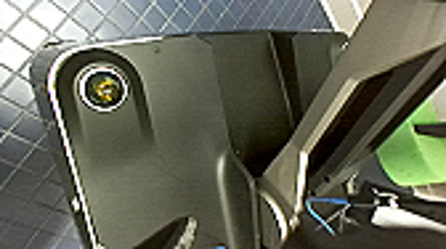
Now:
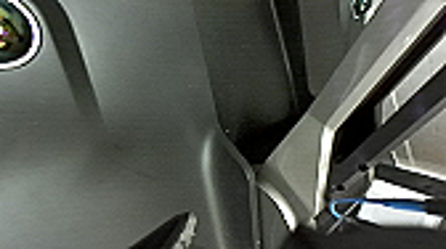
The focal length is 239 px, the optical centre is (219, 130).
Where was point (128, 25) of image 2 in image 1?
[174, 82]
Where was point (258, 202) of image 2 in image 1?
[258, 205]
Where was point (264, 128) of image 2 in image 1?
[267, 150]
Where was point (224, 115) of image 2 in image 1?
[235, 140]
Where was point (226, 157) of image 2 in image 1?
[235, 170]
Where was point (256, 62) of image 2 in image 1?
[261, 100]
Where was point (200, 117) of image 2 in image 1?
[217, 141]
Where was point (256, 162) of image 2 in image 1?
[257, 176]
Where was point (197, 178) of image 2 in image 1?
[214, 185]
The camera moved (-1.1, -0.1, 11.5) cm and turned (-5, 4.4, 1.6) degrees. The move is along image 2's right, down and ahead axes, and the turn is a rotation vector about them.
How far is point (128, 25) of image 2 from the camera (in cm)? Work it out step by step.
Match in image 1: (174, 82)
Lens distortion: small
Corrected for the turn = (174, 82) rotated by (5, -4.4, -1.6) degrees = (152, 60)
Parallax in y = 60 - 25 = 35 px
Pixels from centre = 60 - 130 = -70 px
Depth = (focal length * move down - pixels from centre * move ahead) / parallax = (239 * (-0.1) - (-70) * 11.5) / 35 = (-23.9 - (-805)) / 35 = 781.1 / 35 = 22.3 cm
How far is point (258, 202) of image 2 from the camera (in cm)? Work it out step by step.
Match in image 1: (258, 205)
Lens distortion: small
Corrected for the turn = (258, 205) rotated by (5, -4.4, -1.6) degrees = (240, 181)
Parallax in y = 181 - 202 = -21 px
Pixels from centre = 181 - 130 = 51 px
Depth = (focal length * move down - pixels from centre * move ahead) / parallax = (239 * (-0.1) - 51 * 11.5) / (-21) = (-23.9 - 586.5) / (-21) = -610.4 / (-21) = 29.1 cm
